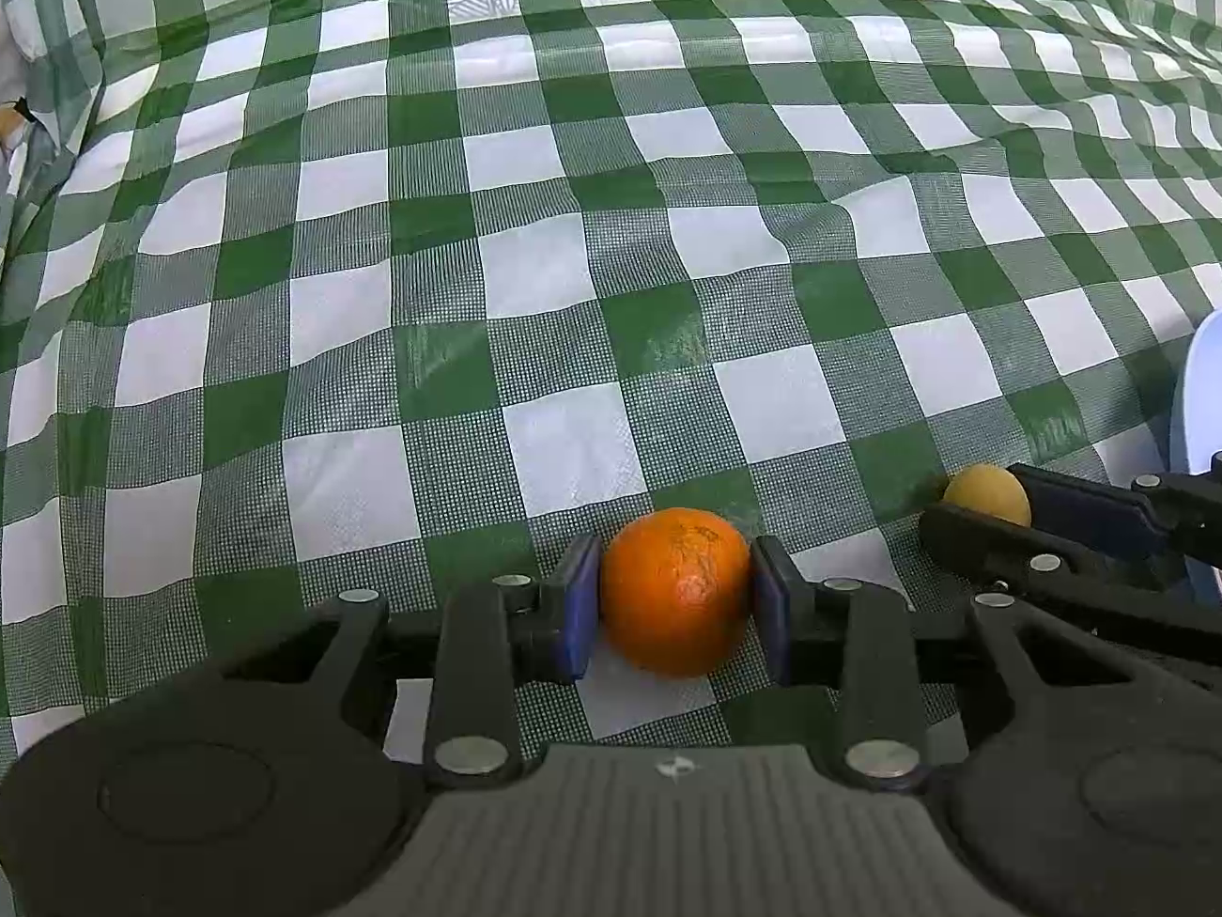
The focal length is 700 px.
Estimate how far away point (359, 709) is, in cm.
6.9
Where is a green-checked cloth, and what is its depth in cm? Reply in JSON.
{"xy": [561, 147], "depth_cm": 23.7}
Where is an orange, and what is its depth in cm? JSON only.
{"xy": [676, 571], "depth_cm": 13.1}
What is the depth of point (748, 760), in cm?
6.0
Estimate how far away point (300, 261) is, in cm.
19.2
